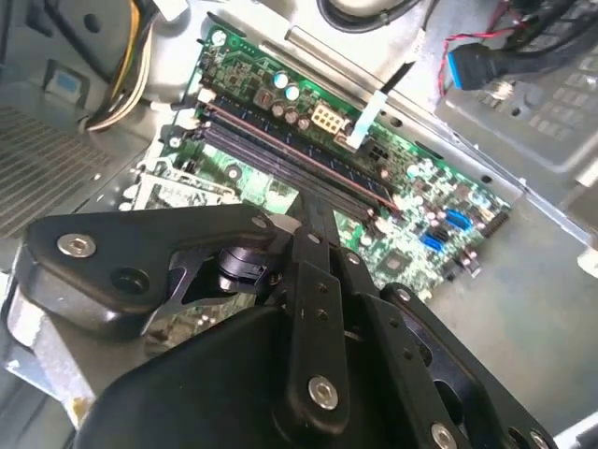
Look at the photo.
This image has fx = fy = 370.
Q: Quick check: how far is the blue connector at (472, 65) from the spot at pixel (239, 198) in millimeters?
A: Around 168 mm, point to point.
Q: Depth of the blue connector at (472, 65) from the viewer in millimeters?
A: Roughly 190 mm.
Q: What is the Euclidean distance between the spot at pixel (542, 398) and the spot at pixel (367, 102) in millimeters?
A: Around 202 mm.
